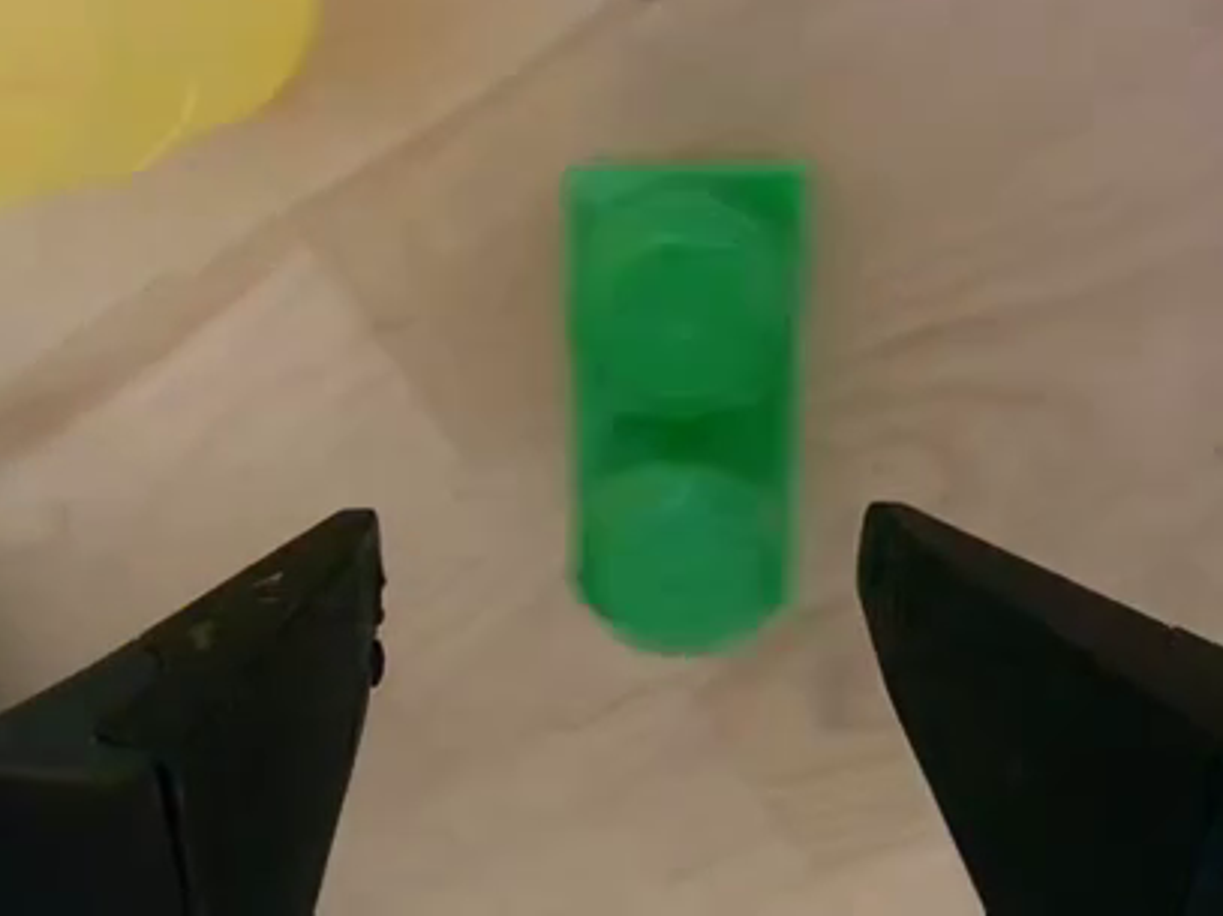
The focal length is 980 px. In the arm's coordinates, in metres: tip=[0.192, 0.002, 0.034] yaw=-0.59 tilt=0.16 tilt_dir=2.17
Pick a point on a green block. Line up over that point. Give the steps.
Green block: at (683, 406)
Going straight down, the gripper lands at: (618, 525)
Error right in the image ~ 0.007 m
Error up in the image ~ 0.014 m
Image right, in the arm's axes = (cos(yaw), sin(yaw)) = (cos(-0.59), sin(-0.59)) = (0.831, -0.556)
Image up, in the arm's axes = (-sin(yaw), cos(yaw)) = (0.556, 0.831)
Move = error right * image right + error up * image up = 0.007 * (0.831, -0.556) + 0.014 * (0.556, 0.831) = (0.014, 0.008) m
New position = tip + move = (0.192, 0.002) + (0.014, 0.008) = (0.206, 0.010) m
Length of the move = sqrt(0.014**2 + 0.008**2) = 0.016 m
Lined up before the move (within 0.02 m)? 0.016 < 0.02, so yes
